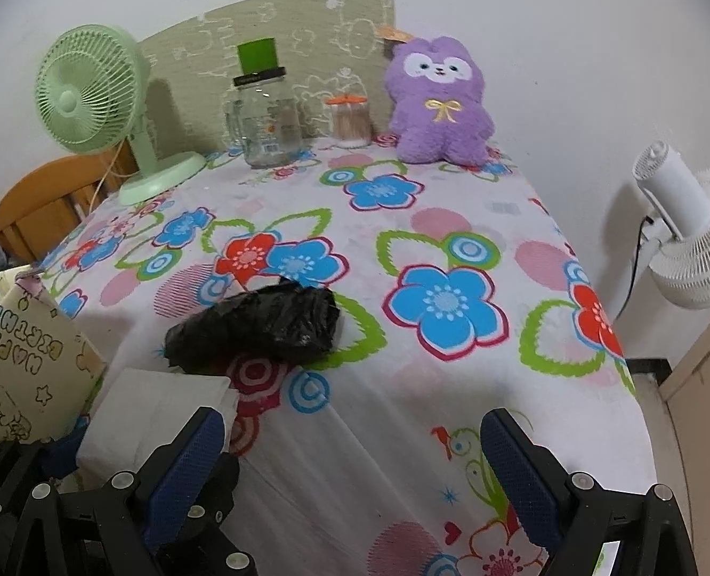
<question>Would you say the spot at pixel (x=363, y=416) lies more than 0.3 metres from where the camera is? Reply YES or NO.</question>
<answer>NO</answer>
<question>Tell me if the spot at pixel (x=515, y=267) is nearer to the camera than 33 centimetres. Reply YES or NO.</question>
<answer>YES</answer>
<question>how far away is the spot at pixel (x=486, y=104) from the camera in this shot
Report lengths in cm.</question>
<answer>about 45.5 centimetres</answer>
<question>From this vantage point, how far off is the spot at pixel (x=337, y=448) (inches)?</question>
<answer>about 5.6 inches</answer>
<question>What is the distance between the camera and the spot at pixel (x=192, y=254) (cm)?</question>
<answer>about 28.5 centimetres</answer>
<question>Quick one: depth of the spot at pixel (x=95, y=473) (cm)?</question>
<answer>about 10.1 centimetres</answer>
